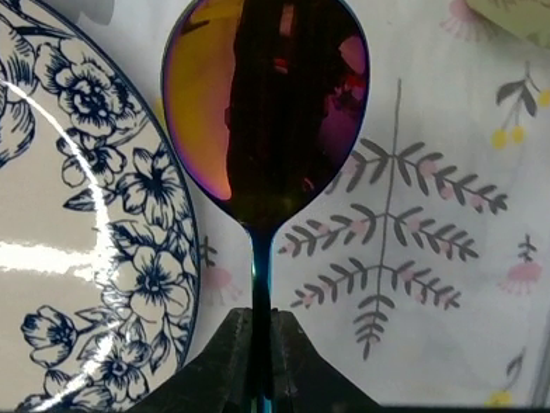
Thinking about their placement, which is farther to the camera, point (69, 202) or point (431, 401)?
point (431, 401)

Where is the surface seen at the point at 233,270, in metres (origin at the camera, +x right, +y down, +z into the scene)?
(-0.017, 0.026, 0.223)

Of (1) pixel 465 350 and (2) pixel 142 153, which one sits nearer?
(2) pixel 142 153

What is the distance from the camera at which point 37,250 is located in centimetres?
20.5

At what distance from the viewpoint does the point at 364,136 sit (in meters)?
0.223

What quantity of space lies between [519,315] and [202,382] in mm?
204

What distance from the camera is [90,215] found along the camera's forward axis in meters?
0.205

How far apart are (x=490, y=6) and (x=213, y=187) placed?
0.458ft

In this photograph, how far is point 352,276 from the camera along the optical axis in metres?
0.234

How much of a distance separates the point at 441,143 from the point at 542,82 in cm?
5.0

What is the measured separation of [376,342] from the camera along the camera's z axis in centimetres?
24.1

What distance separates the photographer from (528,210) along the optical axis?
0.797 feet

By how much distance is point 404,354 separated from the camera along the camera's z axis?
244 mm

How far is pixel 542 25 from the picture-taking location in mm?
184

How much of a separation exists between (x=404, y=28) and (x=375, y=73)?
0.020m

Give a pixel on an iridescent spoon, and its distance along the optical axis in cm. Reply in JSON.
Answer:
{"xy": [265, 90], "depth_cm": 11.1}

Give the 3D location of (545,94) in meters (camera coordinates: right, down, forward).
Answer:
(0.112, -0.046, 0.235)

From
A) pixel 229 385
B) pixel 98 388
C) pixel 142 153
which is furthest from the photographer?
pixel 98 388
